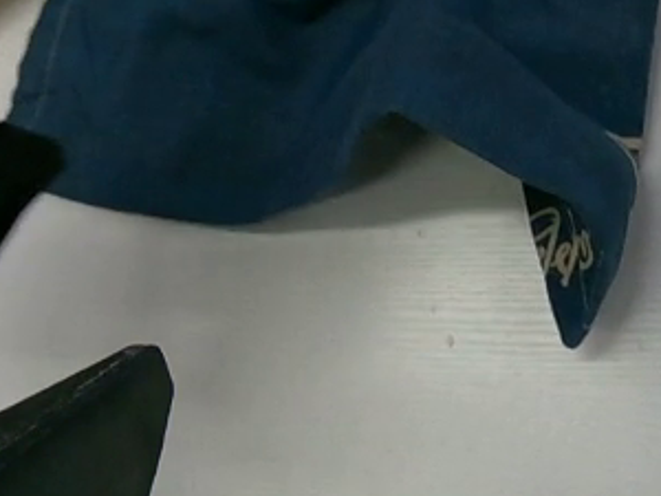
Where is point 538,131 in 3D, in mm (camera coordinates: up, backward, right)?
(44, -323, 79)

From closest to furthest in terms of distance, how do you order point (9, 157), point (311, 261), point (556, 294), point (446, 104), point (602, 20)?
point (9, 157) < point (446, 104) < point (556, 294) < point (602, 20) < point (311, 261)

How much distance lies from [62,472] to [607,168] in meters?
0.26

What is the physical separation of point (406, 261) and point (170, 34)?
15.8 cm

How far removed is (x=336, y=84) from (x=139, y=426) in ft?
0.95

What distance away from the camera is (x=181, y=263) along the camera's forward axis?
1.410ft

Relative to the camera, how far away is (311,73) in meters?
0.41

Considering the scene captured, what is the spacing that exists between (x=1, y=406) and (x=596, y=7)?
1.139 ft

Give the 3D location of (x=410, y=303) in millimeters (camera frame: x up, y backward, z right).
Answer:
(-24, -383, 36)

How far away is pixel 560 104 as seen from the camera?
33.6 centimetres

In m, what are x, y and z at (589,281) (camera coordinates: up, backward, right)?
(-0.013, -0.329, 0.101)

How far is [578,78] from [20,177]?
0.742ft

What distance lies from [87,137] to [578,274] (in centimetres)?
26.1

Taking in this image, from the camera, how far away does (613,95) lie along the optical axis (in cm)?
36.1

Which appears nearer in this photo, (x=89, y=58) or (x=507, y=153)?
(x=507, y=153)

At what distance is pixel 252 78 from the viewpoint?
42.6 centimetres

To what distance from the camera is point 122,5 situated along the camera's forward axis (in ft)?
1.50

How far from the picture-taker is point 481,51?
0.34m

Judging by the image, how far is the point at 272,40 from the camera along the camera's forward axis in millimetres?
424

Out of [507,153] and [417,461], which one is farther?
[417,461]

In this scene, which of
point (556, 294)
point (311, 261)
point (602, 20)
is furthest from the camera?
point (311, 261)

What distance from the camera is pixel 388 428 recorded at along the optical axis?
37.8 centimetres
